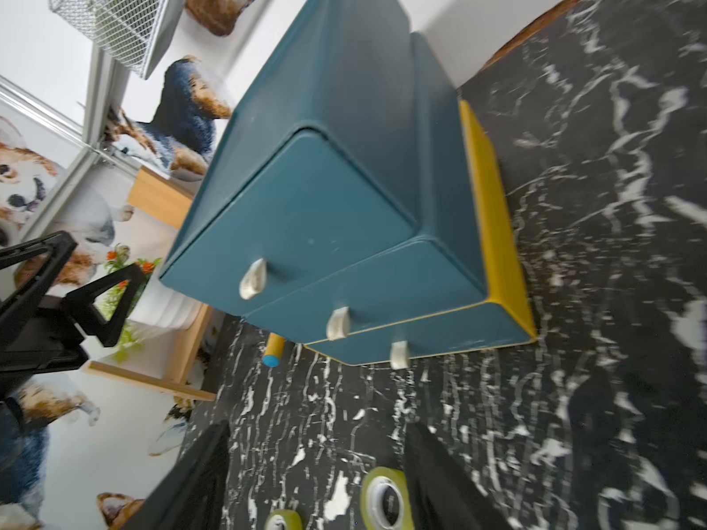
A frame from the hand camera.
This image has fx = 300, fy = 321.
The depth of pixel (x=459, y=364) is 26.8 cm.
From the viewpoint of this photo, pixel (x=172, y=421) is 63.6 cm away.
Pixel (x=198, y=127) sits 58.8 cm from the camera.
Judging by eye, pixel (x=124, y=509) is 53.6 cm from the camera.
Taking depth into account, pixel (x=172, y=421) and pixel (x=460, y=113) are 77.7 cm apart.
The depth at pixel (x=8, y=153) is 52.8 cm.
